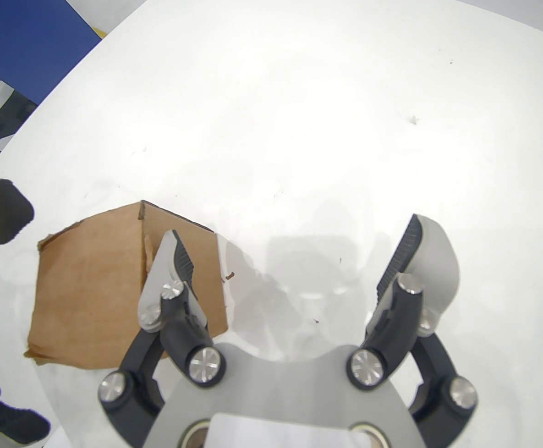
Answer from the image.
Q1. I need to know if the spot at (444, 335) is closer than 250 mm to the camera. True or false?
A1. true

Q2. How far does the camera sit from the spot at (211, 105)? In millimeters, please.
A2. The spot at (211, 105) sits about 248 mm away.

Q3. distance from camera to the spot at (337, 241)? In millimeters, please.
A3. Roughly 172 mm from the viewpoint.

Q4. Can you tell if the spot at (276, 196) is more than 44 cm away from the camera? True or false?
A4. false

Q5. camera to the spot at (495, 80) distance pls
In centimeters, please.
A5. It's 17.4 cm away.

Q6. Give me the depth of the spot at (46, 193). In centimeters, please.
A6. Roughly 28.2 cm.

